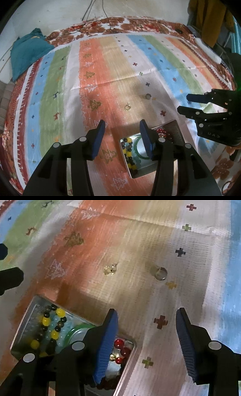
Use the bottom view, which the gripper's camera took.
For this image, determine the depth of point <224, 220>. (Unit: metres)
0.256
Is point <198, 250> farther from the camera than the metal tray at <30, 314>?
yes
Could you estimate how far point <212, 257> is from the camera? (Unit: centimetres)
23.9
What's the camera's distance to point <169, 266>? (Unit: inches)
9.9
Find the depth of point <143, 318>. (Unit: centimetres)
23.6
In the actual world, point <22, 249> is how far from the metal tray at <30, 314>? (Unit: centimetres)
19.2
